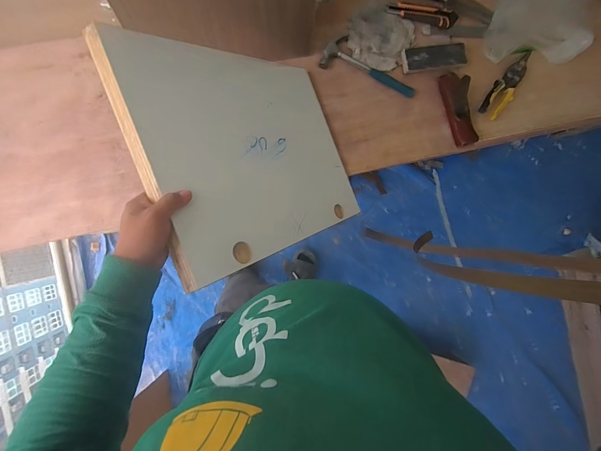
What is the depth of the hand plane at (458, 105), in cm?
73.7
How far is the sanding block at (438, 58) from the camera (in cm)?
74.1
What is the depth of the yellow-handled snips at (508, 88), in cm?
75.9
